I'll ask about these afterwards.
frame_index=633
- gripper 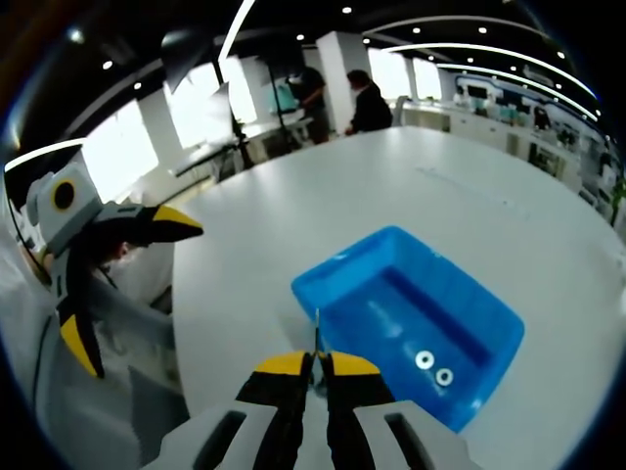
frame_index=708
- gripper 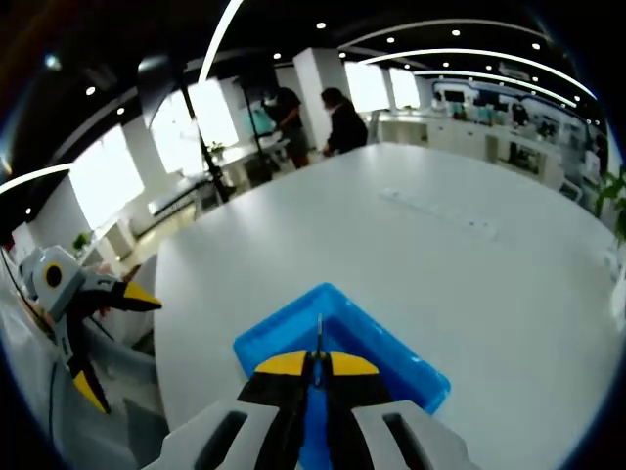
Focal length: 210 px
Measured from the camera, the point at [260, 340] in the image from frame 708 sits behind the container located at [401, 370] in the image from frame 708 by 42 mm.
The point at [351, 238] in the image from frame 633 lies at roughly 285 mm from the camera.
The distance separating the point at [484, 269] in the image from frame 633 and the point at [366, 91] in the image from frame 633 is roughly 1611 mm.
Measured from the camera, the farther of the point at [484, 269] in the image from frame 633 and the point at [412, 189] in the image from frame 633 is the point at [412, 189] in the image from frame 633.
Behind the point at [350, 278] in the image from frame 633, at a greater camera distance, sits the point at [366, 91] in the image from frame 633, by 1010 mm.
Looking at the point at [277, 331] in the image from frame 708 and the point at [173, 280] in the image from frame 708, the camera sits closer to the point at [277, 331] in the image from frame 708.
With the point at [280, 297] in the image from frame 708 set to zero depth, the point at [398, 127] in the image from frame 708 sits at 2205 mm.
